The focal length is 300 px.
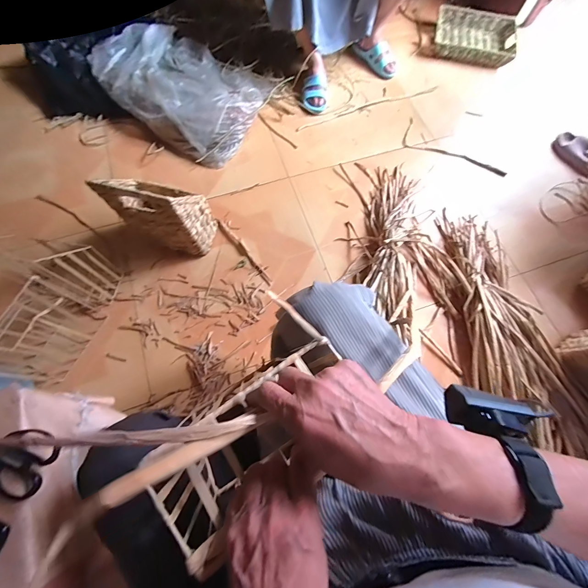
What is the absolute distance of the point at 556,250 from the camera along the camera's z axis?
1.00 m

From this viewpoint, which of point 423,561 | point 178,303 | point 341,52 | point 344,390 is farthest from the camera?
point 341,52

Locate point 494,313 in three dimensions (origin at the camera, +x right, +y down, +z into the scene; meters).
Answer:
(0.575, 0.055, 0.850)

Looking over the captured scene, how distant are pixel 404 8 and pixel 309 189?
1116mm

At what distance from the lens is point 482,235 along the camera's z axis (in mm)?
959

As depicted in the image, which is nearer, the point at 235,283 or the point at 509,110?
the point at 235,283

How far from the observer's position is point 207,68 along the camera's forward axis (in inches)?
43.39

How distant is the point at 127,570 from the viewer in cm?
31.5

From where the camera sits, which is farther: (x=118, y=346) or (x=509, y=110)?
(x=509, y=110)

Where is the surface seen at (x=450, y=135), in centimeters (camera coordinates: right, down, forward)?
(61.7, -62.4, 116.8)

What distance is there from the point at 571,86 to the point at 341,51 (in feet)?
3.23

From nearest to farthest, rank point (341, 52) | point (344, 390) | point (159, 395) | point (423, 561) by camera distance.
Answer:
point (344, 390) → point (423, 561) → point (159, 395) → point (341, 52)

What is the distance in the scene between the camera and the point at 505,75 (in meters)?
1.27

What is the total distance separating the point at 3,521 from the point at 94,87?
134.2 centimetres

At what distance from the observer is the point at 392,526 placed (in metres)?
0.32

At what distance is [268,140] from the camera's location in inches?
43.47

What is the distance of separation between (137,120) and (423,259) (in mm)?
1131

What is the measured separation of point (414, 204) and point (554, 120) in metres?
0.78

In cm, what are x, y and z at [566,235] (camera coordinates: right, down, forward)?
(93.5, -20.1, 101.7)

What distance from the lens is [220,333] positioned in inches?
34.34

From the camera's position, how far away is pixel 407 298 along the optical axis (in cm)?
87.5

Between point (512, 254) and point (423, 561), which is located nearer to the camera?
point (423, 561)

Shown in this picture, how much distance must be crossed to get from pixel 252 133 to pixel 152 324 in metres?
0.77
